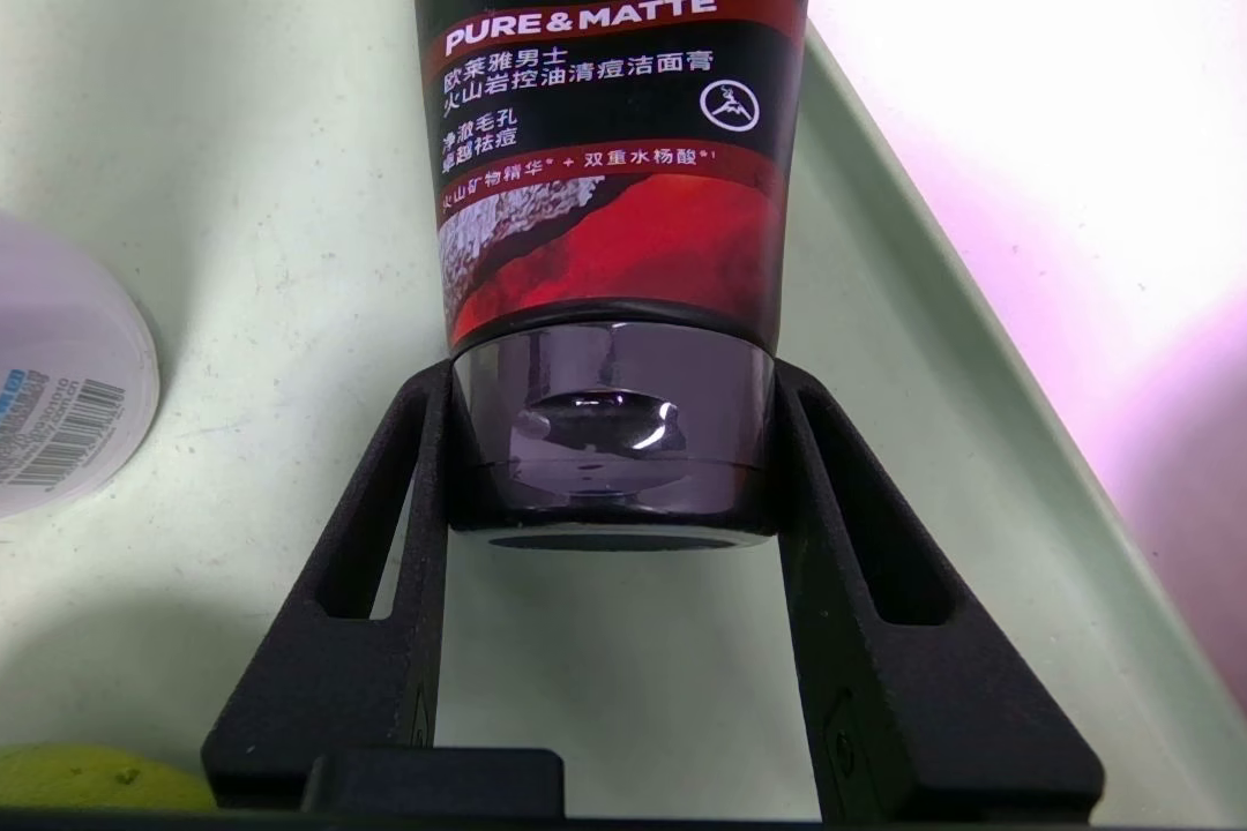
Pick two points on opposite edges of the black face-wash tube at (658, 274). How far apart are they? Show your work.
True span: about 5.1 cm
Endpoints: (443, 274), (779, 274)
Apparent span = 779 - 443 = 336 px
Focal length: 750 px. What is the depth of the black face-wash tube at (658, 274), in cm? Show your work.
Depth = focal length * true span / apparent span = 750 * 5.1 / 336 = 11.4 cm
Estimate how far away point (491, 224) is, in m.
0.11
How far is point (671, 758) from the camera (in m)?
0.14
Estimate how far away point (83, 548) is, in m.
0.13
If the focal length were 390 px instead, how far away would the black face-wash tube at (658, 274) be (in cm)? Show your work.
Depth = focal length * true span / apparent span = 390 * 5.1 / 336 = 5.9 cm
